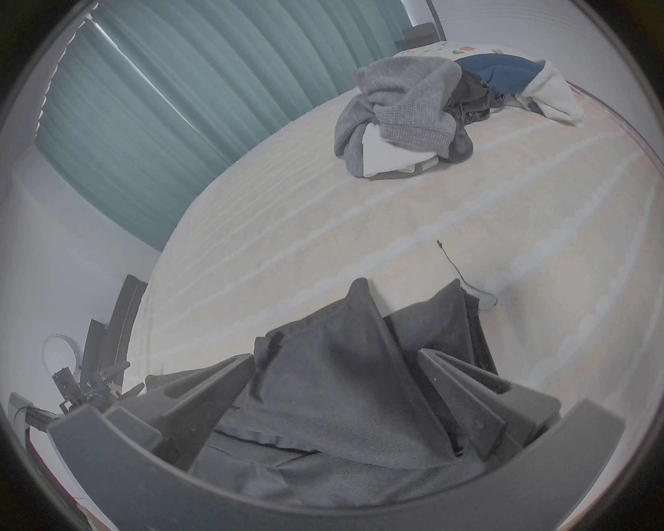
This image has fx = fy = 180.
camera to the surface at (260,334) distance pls Its depth is about 8in.
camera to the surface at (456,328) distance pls Its depth is about 4in.
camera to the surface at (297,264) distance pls Its depth is about 9in.
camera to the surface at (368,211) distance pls Its depth is about 8in.
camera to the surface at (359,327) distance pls Its depth is about 5in.
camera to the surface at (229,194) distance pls Its depth is about 23in.
